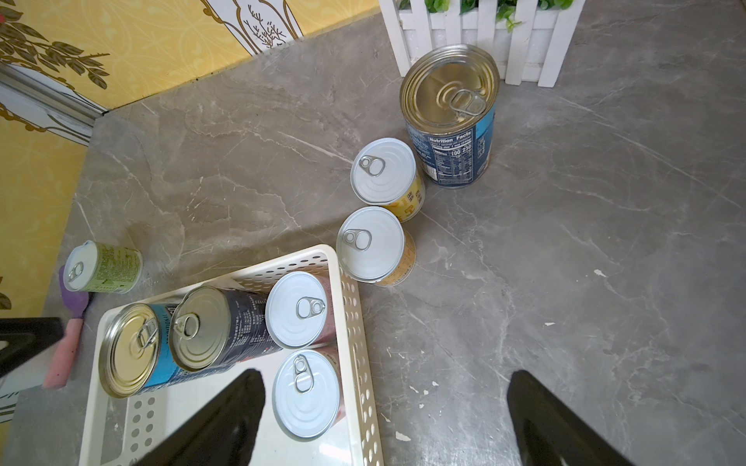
Is the white-lidded can located at (299, 313) less than 0.3 m away from the gripper tips or not?
Yes

How much reach is still needed along the approach axis to get level with the blue can located at (452, 81)? Reply in plain English.
Roughly 0.209 m.

Camera frame question: should the TCP go up or down to point at the blue can located at (452, 81)? Reply in plain English.
Up in the wrist-cam view.

can u tell if the blue can located at (452, 81) is left or right of gripper
Reply in plain English.
Easy: right.

